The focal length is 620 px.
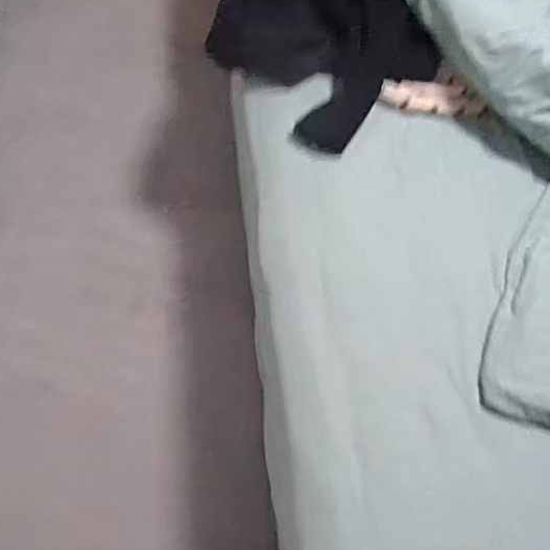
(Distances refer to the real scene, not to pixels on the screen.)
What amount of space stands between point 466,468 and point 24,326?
96.1cm

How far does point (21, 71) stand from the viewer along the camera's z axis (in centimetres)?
167.4

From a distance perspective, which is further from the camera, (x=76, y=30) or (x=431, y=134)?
(x=76, y=30)

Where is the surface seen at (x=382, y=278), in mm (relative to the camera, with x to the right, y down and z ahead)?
(159, 1, 937)

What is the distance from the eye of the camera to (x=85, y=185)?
1.548 metres

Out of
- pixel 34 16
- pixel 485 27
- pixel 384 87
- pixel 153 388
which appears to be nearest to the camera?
pixel 485 27

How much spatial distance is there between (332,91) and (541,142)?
1.164 ft

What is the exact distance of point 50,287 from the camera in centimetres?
142.0

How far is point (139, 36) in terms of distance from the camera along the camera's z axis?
178.8cm

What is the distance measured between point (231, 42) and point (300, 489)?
762 mm

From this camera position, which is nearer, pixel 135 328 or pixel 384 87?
pixel 384 87

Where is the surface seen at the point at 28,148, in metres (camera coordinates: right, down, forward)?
(-0.654, -0.336, 1.588)

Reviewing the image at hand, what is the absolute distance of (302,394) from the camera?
87.1cm

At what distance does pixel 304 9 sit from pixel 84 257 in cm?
77.2

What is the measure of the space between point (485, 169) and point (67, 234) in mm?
975

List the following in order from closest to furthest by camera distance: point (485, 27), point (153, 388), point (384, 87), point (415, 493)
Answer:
point (415, 493) < point (485, 27) < point (384, 87) < point (153, 388)

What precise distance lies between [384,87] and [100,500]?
921mm

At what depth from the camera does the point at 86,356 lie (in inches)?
52.16

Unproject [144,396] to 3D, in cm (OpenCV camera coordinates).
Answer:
(-26.2, 23.6, 128.1)

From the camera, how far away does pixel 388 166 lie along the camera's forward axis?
102.3 cm

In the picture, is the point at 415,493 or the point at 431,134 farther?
the point at 431,134

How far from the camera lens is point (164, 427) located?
4.128 ft

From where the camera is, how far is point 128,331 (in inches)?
52.84
